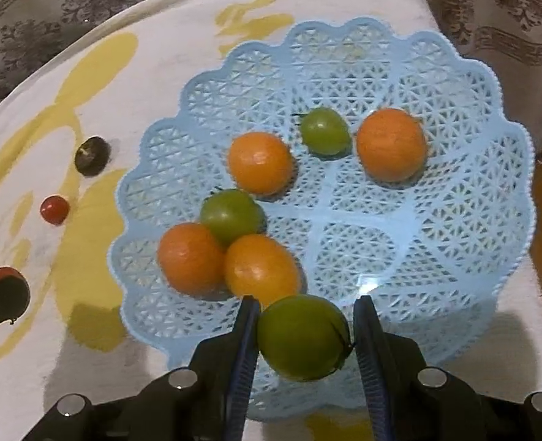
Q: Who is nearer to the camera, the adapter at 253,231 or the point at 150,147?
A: I can't tell, because I don't see any adapter.
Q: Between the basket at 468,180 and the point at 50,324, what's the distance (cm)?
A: 33.5 cm
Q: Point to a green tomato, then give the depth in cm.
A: 302,337, 10.7 cm
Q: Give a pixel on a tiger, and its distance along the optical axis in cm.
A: I don't see any tiger in this image.
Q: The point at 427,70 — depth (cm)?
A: 18.1 cm
